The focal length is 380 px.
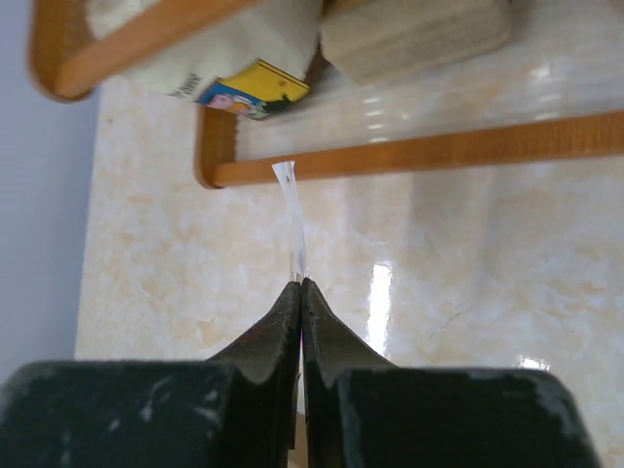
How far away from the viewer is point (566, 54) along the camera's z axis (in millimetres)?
211

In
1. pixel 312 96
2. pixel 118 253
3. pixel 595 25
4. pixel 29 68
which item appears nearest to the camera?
pixel 595 25

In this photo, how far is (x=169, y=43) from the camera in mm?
192

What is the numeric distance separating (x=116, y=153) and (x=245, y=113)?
331mm

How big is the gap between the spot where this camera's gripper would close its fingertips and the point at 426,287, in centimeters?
13.3

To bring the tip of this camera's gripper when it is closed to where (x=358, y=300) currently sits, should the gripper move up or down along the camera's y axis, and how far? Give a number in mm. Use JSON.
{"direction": "down", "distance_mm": 27}

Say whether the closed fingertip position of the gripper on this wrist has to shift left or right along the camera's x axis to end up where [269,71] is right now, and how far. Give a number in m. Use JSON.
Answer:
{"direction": "left", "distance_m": 0.026}

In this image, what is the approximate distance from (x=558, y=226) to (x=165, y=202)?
0.40 metres

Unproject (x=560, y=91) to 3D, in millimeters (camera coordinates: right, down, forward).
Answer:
(140, -82, 213)

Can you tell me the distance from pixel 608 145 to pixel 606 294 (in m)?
0.08

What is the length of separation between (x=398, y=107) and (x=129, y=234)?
39.5 cm

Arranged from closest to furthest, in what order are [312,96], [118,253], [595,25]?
[595,25]
[312,96]
[118,253]

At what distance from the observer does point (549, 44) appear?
0.22 metres

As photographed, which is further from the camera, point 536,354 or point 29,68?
point 29,68

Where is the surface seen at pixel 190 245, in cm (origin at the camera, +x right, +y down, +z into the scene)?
(-13.3, 0.9, 42.0)

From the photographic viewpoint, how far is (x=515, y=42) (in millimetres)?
228

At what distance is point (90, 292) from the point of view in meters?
0.57

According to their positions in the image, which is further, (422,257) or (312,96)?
(312,96)

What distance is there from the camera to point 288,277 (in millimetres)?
331

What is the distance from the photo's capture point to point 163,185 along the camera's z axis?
463 mm

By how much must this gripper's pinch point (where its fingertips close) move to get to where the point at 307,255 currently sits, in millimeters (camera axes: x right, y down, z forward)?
(0, -5, 169)

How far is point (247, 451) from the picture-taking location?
0.04m

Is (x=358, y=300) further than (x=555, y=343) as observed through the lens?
Yes

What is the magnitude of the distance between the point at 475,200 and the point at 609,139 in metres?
0.07

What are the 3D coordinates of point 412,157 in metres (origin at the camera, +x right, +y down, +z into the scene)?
(0.064, -0.050, 0.241)

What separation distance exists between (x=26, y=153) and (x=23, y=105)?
0.07m

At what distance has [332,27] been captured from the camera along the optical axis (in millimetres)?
224
